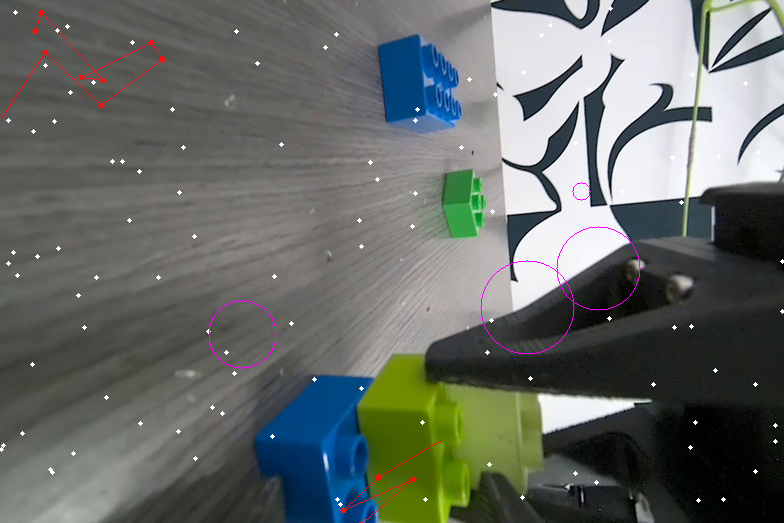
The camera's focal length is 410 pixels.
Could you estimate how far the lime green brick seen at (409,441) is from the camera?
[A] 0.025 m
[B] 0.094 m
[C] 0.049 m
[B]
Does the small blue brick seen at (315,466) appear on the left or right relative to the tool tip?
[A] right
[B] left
[B]
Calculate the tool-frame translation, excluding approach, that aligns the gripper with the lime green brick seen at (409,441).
0.009 m to the right, then 0.012 m up
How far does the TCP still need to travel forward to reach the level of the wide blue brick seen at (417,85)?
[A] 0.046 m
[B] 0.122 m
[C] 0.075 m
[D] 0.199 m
[B]
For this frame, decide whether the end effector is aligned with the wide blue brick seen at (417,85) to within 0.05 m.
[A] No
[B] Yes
[A]
